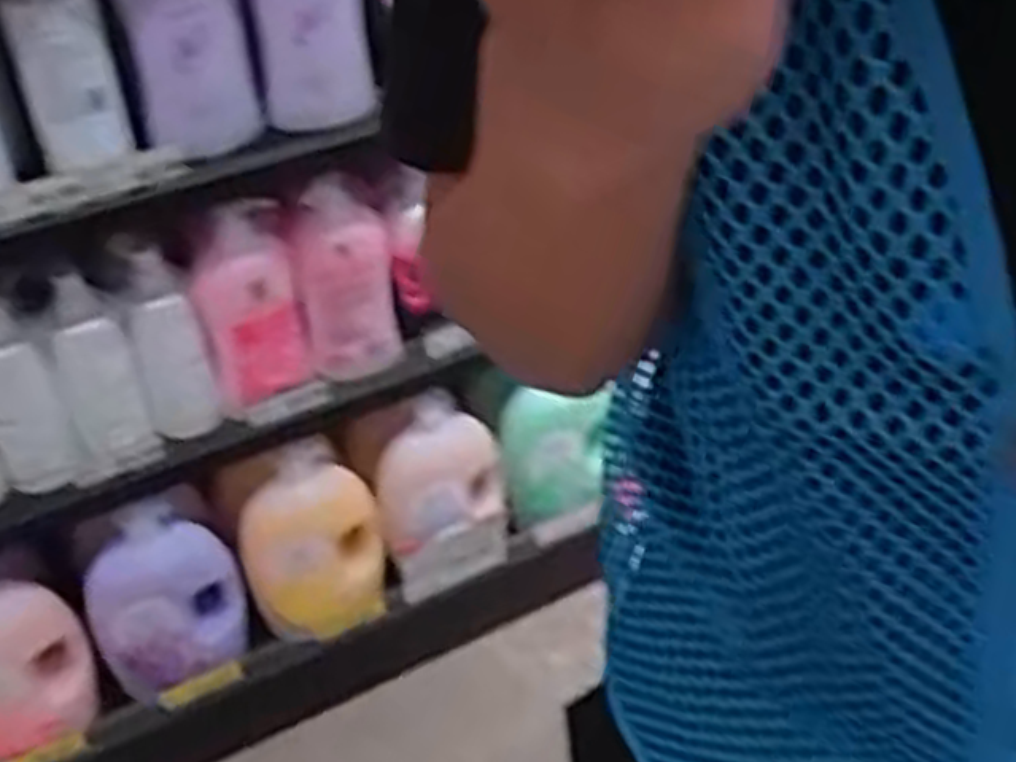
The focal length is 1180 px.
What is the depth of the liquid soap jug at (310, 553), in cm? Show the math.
Edges: (311, 440), (310, 640)
Physical size ≈ 24.5 cm
Size in pixels = √((311 - 310)² + (640 - 440)²) = 200 px
Distance from the camera = focal length × physical size / size in pixels = 1180 × 24.5 / 200 = 144.6 cm
